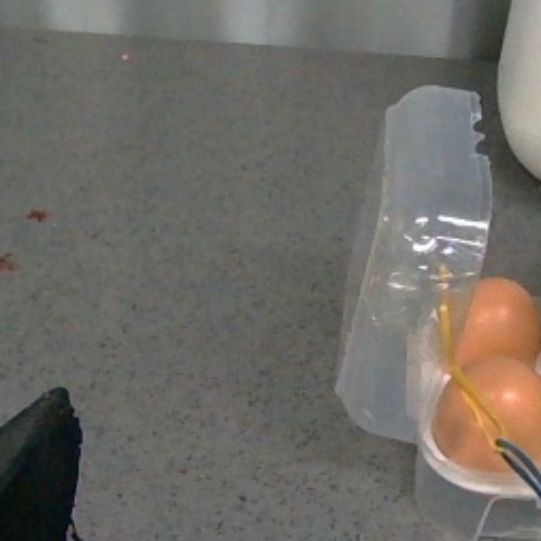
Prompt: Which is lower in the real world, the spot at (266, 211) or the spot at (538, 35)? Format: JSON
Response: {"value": "spot at (266, 211)"}

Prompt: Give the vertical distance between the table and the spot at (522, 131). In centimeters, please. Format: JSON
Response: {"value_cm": 4.5}

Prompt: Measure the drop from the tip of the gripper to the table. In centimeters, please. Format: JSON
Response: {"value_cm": 17.3}

